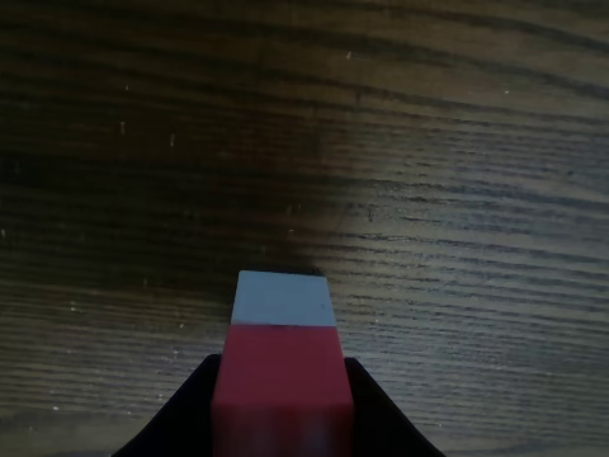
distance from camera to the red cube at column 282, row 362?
Around 86 millimeters
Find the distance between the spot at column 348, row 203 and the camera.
Around 116 millimeters
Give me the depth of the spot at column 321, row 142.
Around 110 millimeters
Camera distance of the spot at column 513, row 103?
Around 110 millimeters
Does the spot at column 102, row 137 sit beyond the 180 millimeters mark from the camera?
No
